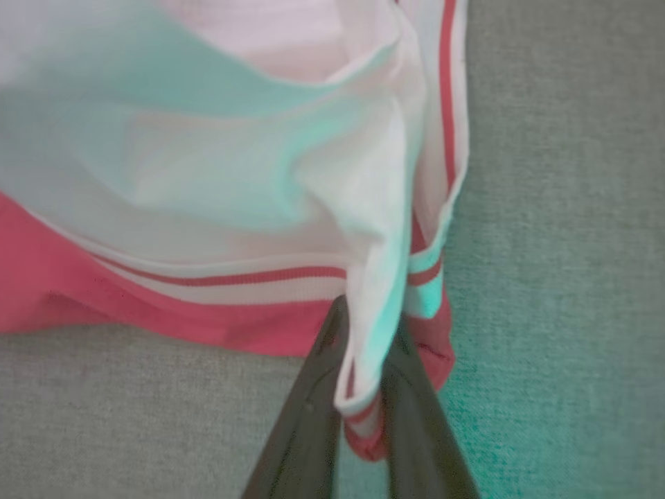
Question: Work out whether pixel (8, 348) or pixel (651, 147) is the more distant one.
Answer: pixel (8, 348)

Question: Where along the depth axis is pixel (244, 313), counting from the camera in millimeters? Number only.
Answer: 104

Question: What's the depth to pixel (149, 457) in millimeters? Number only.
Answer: 115

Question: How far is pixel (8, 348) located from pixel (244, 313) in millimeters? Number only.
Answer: 95

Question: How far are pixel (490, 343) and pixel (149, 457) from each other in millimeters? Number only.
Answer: 120

